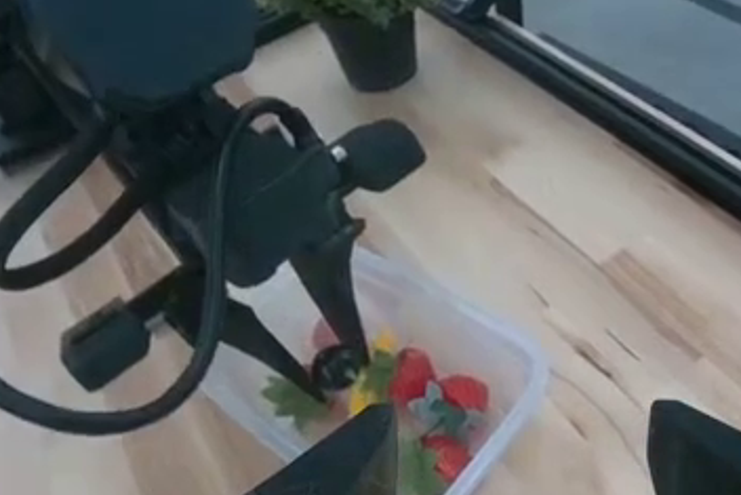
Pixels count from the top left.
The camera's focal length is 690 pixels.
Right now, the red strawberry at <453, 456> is 25 cm from the gripper tips.
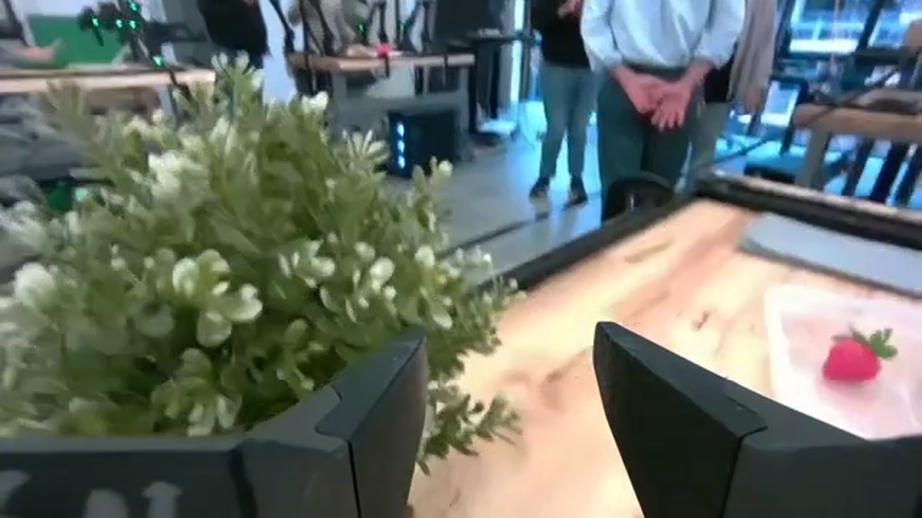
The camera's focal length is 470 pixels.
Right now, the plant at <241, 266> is 7 cm from the gripper tips.
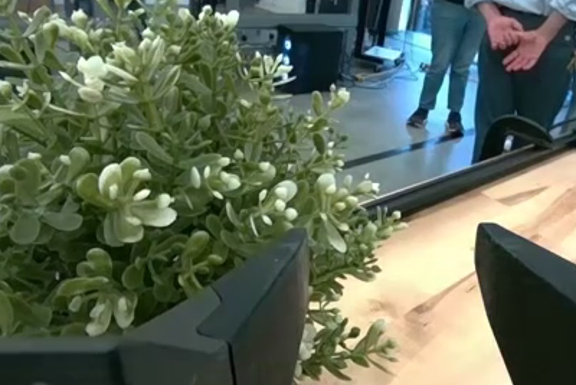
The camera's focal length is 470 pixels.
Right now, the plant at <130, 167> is 6 cm from the gripper tips.
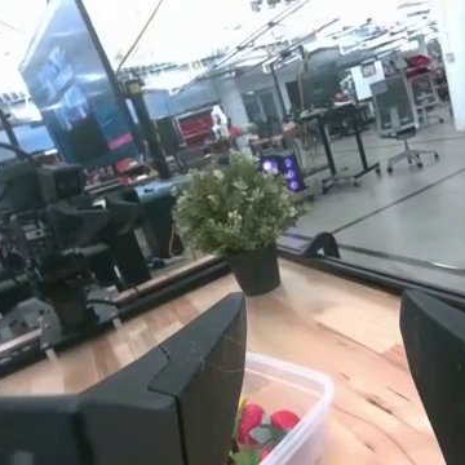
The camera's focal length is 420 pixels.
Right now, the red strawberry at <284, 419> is 26 cm from the gripper tips.
